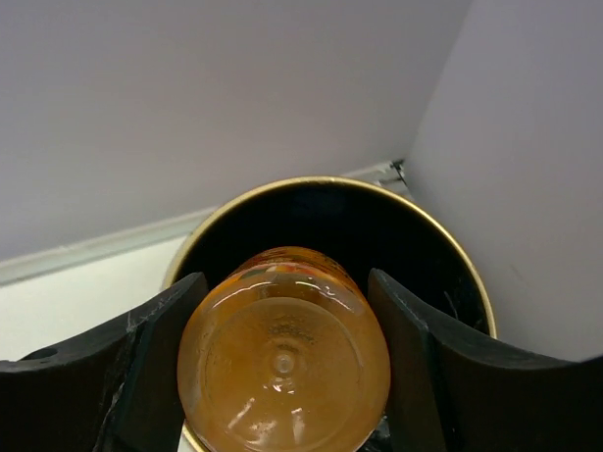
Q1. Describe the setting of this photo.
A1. It is a plain corner with greyish walls and a pale floor.

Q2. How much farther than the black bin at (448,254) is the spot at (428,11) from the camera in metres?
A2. About 0.14 m further away.

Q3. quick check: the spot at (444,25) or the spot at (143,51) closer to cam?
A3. The spot at (143,51) is closer.

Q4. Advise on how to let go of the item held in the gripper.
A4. Keep it over the bin's opening and open the jaws gently so it drops inside.

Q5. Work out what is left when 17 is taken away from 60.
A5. Forty-three

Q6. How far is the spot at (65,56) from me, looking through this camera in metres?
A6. That's 0.35 m.

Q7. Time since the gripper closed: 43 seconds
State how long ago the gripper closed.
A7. The gripper closed 43 seconds ago.

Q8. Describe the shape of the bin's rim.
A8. Round, like a circle

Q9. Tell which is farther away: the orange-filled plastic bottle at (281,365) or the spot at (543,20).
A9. The farther one is the spot at (543,20).

